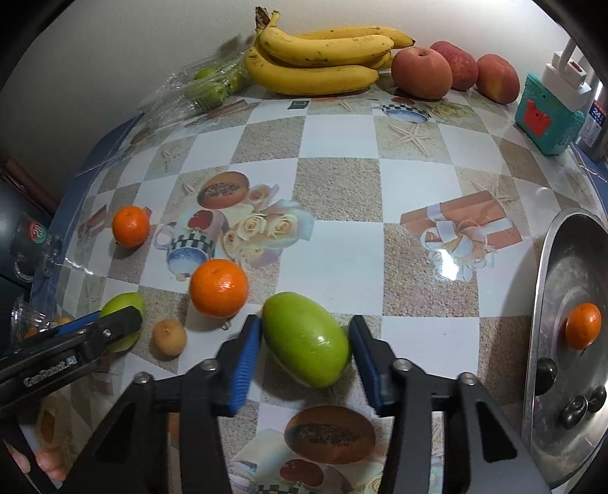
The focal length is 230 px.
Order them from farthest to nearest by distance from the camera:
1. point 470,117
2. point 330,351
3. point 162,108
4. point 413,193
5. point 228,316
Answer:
1. point 162,108
2. point 470,117
3. point 413,193
4. point 228,316
5. point 330,351

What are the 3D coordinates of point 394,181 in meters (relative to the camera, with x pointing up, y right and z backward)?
(0.059, 0.068, -0.157)

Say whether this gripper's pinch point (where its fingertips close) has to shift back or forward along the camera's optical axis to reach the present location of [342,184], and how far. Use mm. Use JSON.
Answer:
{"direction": "forward", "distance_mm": 36}

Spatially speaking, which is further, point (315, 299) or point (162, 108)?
point (162, 108)

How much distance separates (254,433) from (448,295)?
0.481ft

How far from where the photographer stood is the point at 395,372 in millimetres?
72

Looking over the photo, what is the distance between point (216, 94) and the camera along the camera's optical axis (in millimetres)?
235

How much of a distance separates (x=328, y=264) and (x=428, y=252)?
65mm

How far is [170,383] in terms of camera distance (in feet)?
0.22

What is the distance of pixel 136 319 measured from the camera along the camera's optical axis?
0.13m

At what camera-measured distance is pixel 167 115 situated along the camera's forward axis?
278 millimetres

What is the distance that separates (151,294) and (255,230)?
0.348 ft

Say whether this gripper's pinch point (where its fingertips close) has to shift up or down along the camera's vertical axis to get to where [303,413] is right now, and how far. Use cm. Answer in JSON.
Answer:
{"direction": "down", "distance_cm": 5.1}

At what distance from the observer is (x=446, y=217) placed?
5.47 inches

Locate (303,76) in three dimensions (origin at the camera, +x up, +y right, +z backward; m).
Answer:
(0.203, 0.001, -0.199)

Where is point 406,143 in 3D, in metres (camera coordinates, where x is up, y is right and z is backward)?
(0.102, 0.089, -0.168)

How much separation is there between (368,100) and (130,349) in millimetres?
331

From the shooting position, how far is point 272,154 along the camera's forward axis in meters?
0.19

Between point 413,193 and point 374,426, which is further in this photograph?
point 413,193

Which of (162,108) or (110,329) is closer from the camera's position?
(110,329)

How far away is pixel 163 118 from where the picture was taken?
0.28 m

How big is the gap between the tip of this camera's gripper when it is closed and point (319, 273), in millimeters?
33

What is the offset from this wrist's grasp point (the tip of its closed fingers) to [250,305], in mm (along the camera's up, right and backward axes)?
(8, -34, -15)

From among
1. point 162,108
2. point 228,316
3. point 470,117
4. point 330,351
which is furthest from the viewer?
point 162,108

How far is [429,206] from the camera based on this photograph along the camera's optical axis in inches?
5.68

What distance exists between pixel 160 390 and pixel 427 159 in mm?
222

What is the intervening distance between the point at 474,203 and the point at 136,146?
1.471 ft
